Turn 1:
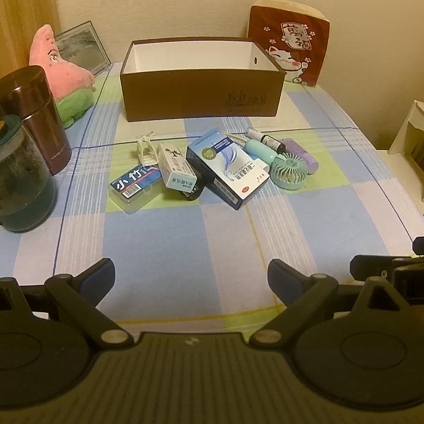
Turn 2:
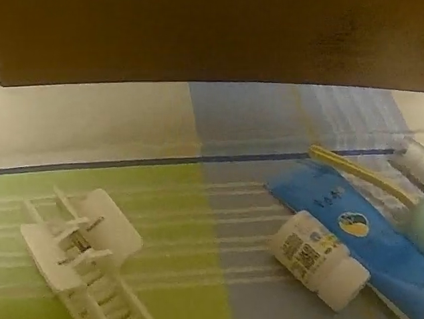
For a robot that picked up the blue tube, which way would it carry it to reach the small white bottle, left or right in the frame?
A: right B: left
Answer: B
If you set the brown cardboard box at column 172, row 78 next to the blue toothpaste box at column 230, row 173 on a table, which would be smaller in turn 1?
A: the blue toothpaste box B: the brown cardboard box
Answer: A
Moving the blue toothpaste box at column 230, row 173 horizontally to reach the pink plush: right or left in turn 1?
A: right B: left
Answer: B
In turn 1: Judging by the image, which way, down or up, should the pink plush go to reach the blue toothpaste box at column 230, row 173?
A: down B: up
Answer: A
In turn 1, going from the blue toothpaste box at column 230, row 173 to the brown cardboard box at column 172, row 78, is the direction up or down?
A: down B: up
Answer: B
